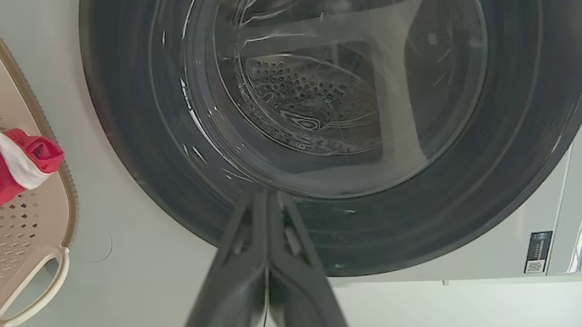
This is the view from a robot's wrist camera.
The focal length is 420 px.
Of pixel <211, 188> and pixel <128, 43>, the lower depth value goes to pixel <128, 43>.
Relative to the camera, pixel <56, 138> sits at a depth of 459 mm.
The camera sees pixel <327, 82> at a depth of 451 mm.
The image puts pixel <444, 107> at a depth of 422 mm.
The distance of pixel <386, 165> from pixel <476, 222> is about 106 mm.
